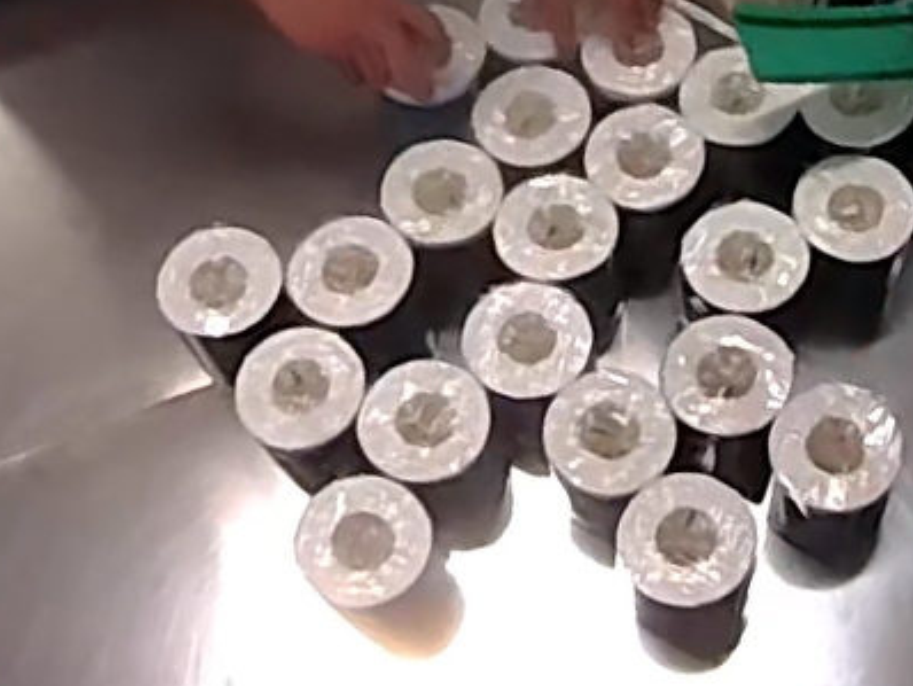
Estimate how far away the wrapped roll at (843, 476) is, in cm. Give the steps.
Endpoints: (838, 381), (838, 573)
Actual size ≈ 14.7 cm
Apparent size = 573 − 381 = 192 px
Focal length ≈ 1300 px
Distance = focal length × actual size ÷ apparent size = 1300 × 14.7 ÷ 192 = 99.5 cm
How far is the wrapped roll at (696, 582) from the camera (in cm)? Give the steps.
Endpoints: (685, 471), (686, 669)
Actual size ≈ 14.9 cm
Apparent size = √((686 − 685)² + (669 − 471)²) = 198 px
Distance = focal length × actual size ÷ apparent size = 1300 × 14.9 ÷ 198 = 97.8 cm
